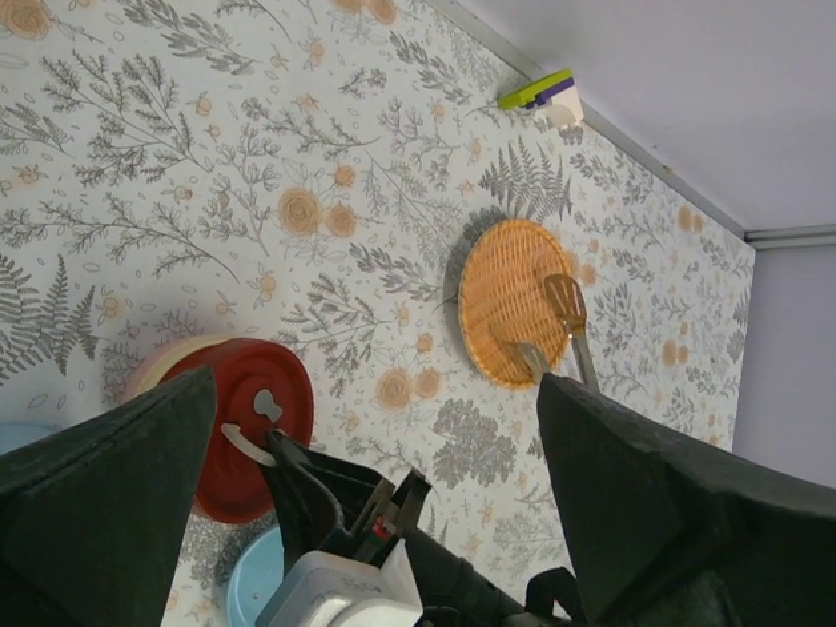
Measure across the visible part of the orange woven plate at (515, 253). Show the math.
Physical size ≈ 17.4 cm
Edges: (509, 387), (518, 220)
Size in the image = √((518 − 509)² + (387 − 220)²) = 167 px
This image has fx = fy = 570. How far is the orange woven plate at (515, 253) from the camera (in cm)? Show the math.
Depth = focal length × physical size ÷ size in the image = 570 × 17.4 ÷ 167 = 59.4 cm
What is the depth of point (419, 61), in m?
0.545
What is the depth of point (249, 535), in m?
0.449
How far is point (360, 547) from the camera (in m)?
0.256
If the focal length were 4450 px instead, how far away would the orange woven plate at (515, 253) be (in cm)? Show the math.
Depth = focal length × physical size ÷ size in the image = 4450 × 17.4 ÷ 167 = 463.7 cm
